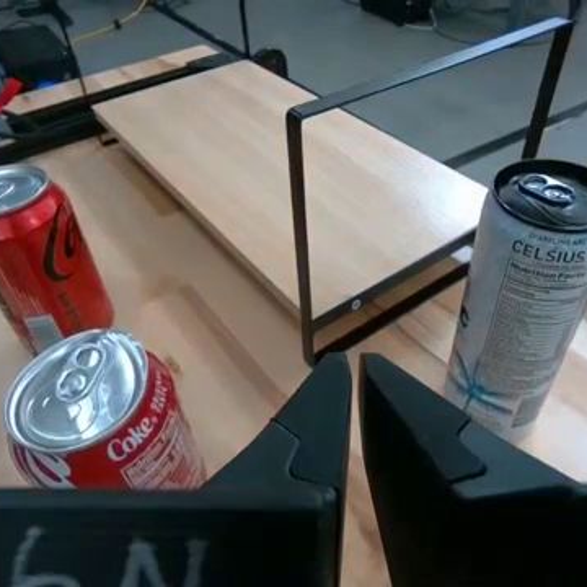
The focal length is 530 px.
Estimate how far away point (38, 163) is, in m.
0.573
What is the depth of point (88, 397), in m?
0.197
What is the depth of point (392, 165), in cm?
45.5
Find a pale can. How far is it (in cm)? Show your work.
Position in the image: (530, 294)
Endpoints: (467, 278), (582, 315)
Span in pixels = sqrt((582 - 467)^2 + (315 - 278)^2) = 121 px
True span: about 5.2 cm
Depth = focal length * true span / span in pixels = 530 * 5.2 / 121 = 22.8 cm
